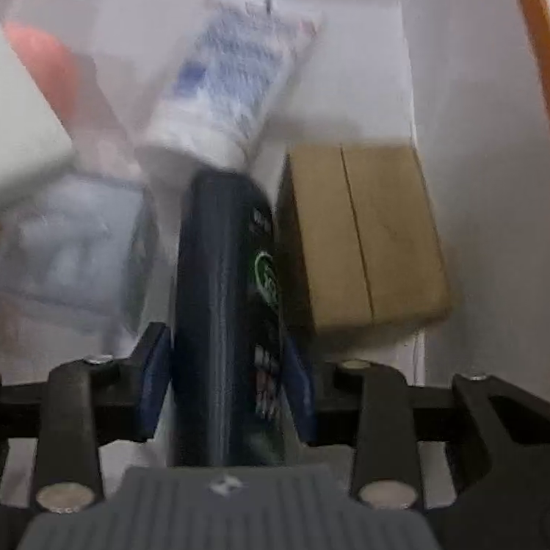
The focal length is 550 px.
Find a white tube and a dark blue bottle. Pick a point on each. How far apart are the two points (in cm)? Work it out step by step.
White tube: pixel (230, 73), depth ≈ 22.8 cm
Dark blue bottle: pixel (230, 294), depth ≈ 14.2 cm
Difference in the image plane ≈ 7.9 cm
Depth difference = 22.8 − 14.2 = 8.6 cm
Total distance = √(difference in the image plane² + depth difference²) = √(7.9² + 8.6²) = 11.7 cm
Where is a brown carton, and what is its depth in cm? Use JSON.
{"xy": [366, 228], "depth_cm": 16.2}
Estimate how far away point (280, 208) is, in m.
0.188
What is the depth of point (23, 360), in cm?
20.2
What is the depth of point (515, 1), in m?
0.143
